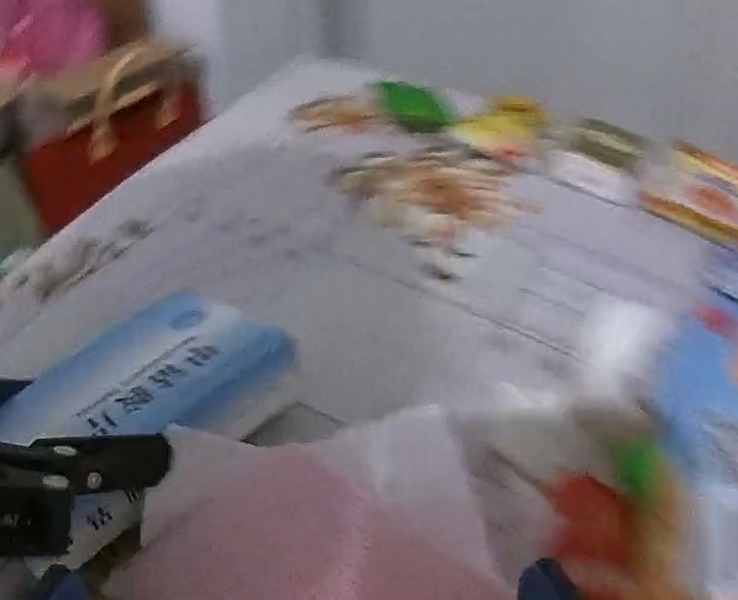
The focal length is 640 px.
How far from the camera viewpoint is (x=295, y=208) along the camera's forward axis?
1.243ft

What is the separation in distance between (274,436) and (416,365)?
7.2cm

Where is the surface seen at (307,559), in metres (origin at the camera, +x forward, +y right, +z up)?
(0.174, -0.017, -0.075)

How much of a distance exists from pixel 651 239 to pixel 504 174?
0.354ft

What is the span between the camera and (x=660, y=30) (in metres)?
0.864

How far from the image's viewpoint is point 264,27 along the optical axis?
1.163m

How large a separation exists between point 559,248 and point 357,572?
245 millimetres

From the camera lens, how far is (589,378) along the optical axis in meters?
0.279

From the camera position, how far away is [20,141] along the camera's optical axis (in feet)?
3.346

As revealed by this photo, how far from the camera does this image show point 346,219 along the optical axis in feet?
1.212

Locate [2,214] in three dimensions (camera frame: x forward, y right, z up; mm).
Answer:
(1048, -672, 185)

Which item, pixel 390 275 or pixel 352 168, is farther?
pixel 352 168

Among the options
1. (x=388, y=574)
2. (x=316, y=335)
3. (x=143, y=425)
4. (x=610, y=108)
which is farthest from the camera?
(x=610, y=108)

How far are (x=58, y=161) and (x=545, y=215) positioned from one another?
0.931 meters

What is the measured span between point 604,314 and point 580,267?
0.039 metres

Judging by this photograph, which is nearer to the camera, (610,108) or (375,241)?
(375,241)

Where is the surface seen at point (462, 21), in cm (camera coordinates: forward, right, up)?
(102.8, 16.9, 48.7)

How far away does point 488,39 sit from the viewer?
40.23 inches

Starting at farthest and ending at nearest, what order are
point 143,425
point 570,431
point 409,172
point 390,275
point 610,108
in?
1. point 610,108
2. point 409,172
3. point 390,275
4. point 570,431
5. point 143,425

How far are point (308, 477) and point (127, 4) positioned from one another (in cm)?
119.8

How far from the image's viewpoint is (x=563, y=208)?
15.46 inches

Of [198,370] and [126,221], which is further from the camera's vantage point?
[126,221]

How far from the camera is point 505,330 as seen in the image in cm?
30.0
